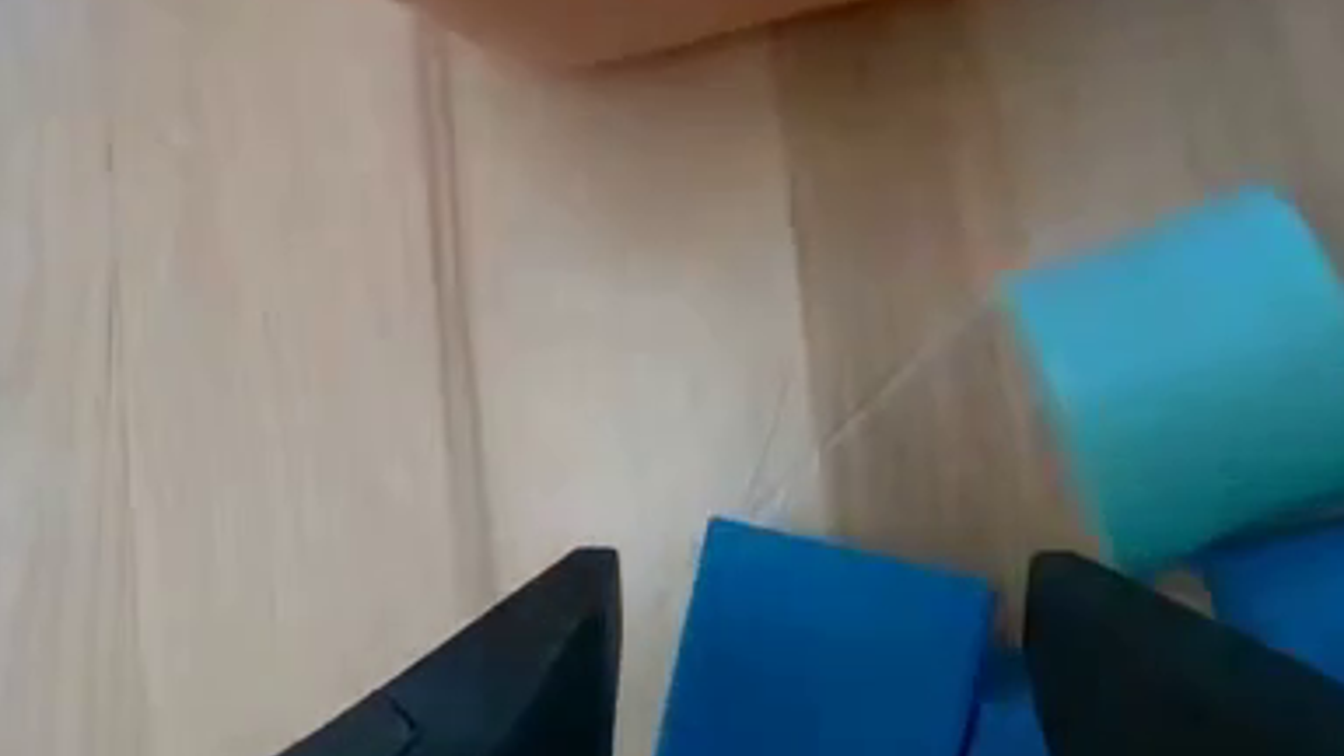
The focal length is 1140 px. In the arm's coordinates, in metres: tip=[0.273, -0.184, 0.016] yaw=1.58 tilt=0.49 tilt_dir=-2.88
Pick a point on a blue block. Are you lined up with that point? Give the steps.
Blue block: at (813, 726)
Where the gripper would land: (822, 616)
Offset right in the image ~ -0.001 m
Offset up in the image ~ -0.011 m
Image right, in the arm's axes = (cos(yaw), sin(yaw)) = (cos(1.58), sin(1.58)) = (-0.009, 1.000)
Image up, in the arm's axes = (-sin(yaw), cos(yaw)) = (-1.000, -0.009)
Move = offset right * image right + offset up * image up = -0.001 * (-0.009, 1.000) + (-0.011) * (-1.000, -0.009) = (0.011, -0.001) m
New position = tip + move = (0.273, -0.184) + (0.011, -0.001) = (0.284, -0.185) m
Distance to move = sqrt(0.011**2 + (-0.001)**2) = 0.011 m
Lined up (within 0.02 m)? 0.011 < 0.02, so yes
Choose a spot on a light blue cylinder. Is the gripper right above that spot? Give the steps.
Light blue cylinder: at (1198, 383)
Where the gripper would land: (822, 616)
Offset right in the image ~ 0.038 m
Offset up in the image ~ 0.024 m
Image right, in the arm's axes = (cos(yaw), sin(yaw)) = (cos(1.58), sin(1.58)) = (-0.009, 1.000)
Image up, in the arm's axes = (-sin(yaw), cos(yaw)) = (-1.000, -0.009)
Move = offset right * image right + offset up * image up = 0.038 * (-0.009, 1.000) + 0.024 * (-1.000, -0.009) = (-0.024, 0.038) m
New position = tip + move = (0.273, -0.184) + (-0.024, 0.038) = (0.249, -0.146) m
Distance to move = sqrt((-0.024)**2 + 0.038**2) = 0.045 m
Lined up (within 0.02 m)? 0.045 >= 0.02, so no
